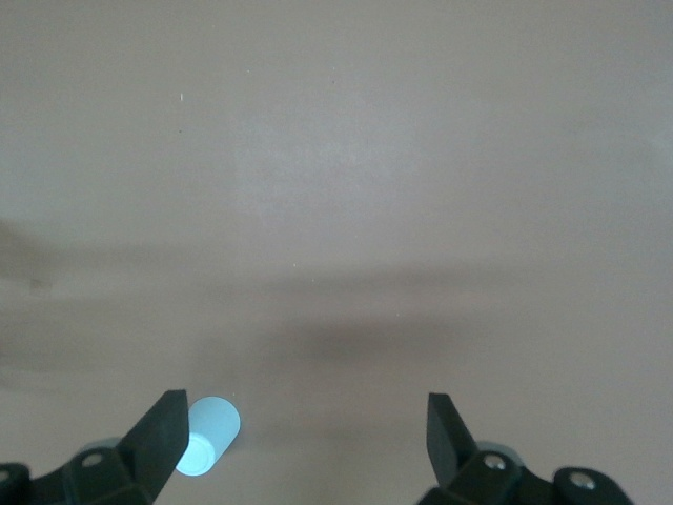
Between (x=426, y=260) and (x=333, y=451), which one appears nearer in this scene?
(x=426, y=260)

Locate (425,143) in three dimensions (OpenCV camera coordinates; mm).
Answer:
(111, -142, 524)

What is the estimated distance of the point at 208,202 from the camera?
0.539 metres

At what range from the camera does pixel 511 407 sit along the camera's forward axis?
56.3cm

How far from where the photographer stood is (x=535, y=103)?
20.27 inches

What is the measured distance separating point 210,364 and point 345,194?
11.81 inches

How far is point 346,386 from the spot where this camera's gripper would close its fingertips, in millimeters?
421

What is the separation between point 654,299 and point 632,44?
12.97 inches

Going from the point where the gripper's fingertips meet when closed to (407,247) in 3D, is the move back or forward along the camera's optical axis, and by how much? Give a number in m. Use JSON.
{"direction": "forward", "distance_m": 0.377}

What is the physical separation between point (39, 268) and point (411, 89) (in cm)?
55.5

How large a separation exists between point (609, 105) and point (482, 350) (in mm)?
357

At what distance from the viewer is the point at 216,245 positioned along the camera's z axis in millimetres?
546

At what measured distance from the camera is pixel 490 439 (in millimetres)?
570

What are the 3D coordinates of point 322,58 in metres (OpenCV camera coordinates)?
(-0.021, -0.248, 0.514)

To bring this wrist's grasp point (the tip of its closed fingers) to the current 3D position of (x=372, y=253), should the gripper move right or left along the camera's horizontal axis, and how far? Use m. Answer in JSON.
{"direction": "right", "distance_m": 0.055}

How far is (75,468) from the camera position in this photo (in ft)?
0.338

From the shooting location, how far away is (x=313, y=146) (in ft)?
1.730

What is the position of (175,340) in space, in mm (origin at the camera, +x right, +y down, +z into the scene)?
(-228, 120, 562)

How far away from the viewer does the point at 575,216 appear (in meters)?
0.531

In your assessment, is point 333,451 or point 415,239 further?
point 333,451

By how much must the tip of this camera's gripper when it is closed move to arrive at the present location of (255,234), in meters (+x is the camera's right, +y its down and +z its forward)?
(-0.101, -0.086, 0.379)

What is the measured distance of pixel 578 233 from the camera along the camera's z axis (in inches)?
20.99

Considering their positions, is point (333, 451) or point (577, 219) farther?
point (333, 451)

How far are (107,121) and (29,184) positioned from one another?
5.43 inches

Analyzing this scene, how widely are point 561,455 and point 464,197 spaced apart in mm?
391
